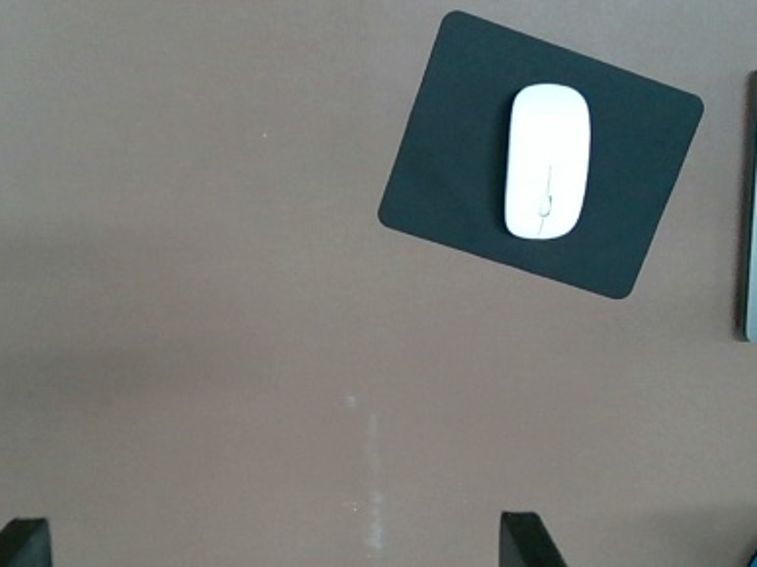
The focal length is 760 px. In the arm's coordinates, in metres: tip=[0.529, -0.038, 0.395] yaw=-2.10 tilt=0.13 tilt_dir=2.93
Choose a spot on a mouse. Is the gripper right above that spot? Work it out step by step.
Mouse: pixel (550, 163)
Going straight down, the gripper lands at: (290, 213)
Error right in the picture ≈ 0.190 m
Error up in the picture ≈ 0.034 m
Picture right, in the arm's axes = (cos(yaw), sin(yaw)) = (cos(-2.10), sin(-2.10)) = (-0.505, -0.863)
Picture up, in the arm's axes = (-sin(yaw), cos(yaw)) = (0.863, -0.505)
Move = error right * picture right + error up * picture up = 0.190 * (-0.505, -0.863) + 0.034 * (0.863, -0.505) = (-0.067, -0.181) m
Target = tip + move = (0.529, -0.038) + (-0.067, -0.181) = (0.462, -0.219) m
Distance to move = sqrt((-0.067)^2 + (-0.181)^2) = 0.193 m
Lined up (within 0.02 m)? 0.193 >= 0.02, so no
